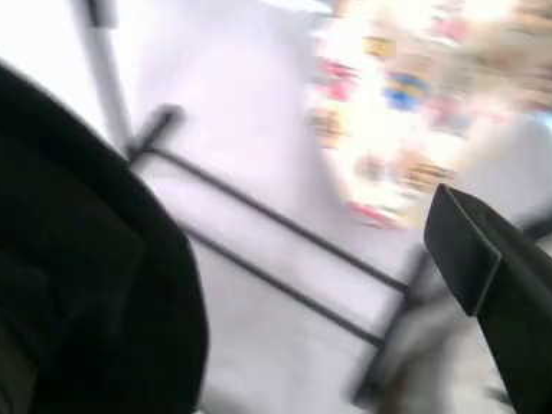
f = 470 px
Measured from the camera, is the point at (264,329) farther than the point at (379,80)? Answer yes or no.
yes
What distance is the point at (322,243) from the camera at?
45.1 inches
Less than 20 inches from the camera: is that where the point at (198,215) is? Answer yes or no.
no
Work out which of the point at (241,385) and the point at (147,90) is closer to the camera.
the point at (241,385)
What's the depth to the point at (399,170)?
18.9 inches
